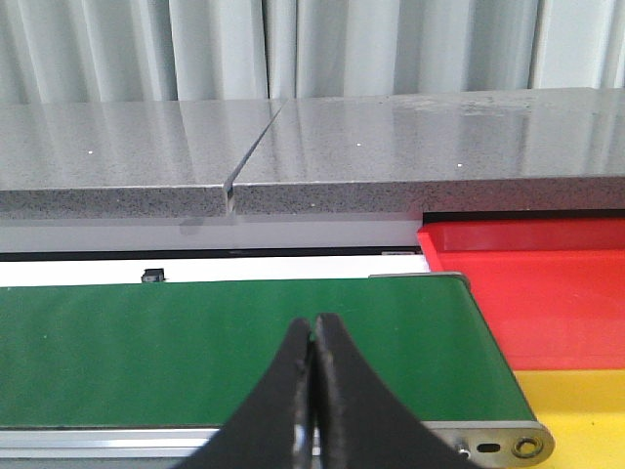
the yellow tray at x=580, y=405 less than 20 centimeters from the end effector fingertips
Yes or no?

No

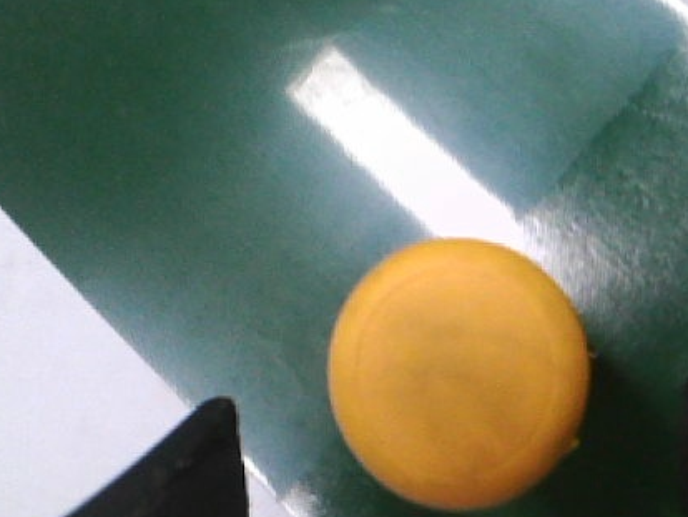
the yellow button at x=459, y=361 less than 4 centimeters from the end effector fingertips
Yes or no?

Yes

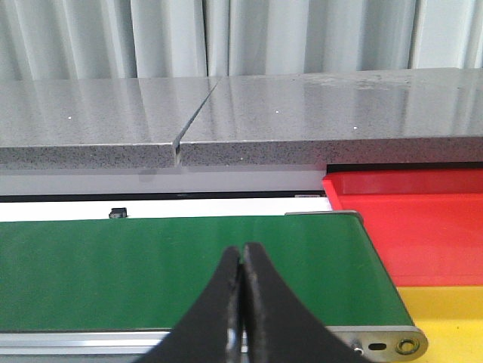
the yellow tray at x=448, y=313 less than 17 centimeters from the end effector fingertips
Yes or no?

No

